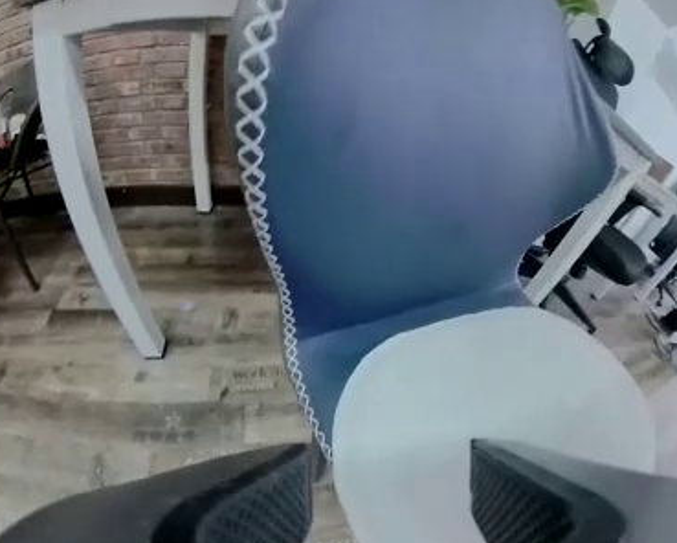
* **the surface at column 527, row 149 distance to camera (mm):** 246
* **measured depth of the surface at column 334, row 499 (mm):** 502
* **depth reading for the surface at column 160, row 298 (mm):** 830
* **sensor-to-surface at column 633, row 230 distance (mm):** 1547
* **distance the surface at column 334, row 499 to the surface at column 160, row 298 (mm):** 764
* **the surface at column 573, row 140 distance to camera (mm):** 255
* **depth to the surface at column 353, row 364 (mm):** 257
